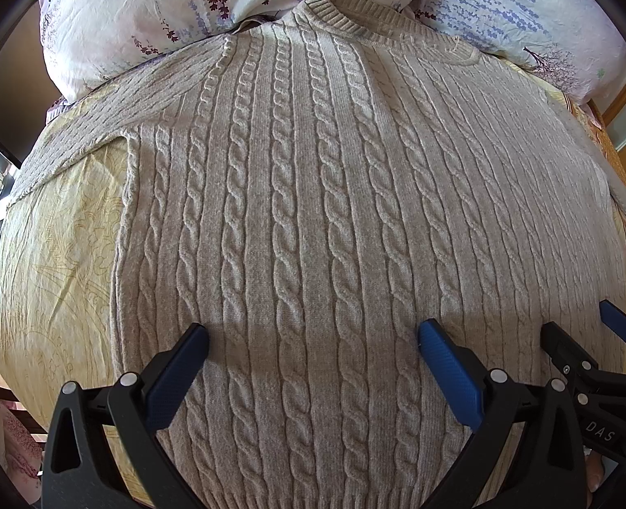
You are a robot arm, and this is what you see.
(1) How far away does the spot at (124, 283) sit from the point where this was shot? A rough figure will do. Tell me briefly.
Solution: About 4 inches.
(2) Give a pixel on the sweater, and its distance along the optical axis in inches.
Solution: (299, 218), 5 inches
(3) Tell me the distance between the camera and the spot at (476, 106). A rough figure will do. Tell me briefly.
Solution: Looks like 6 inches.
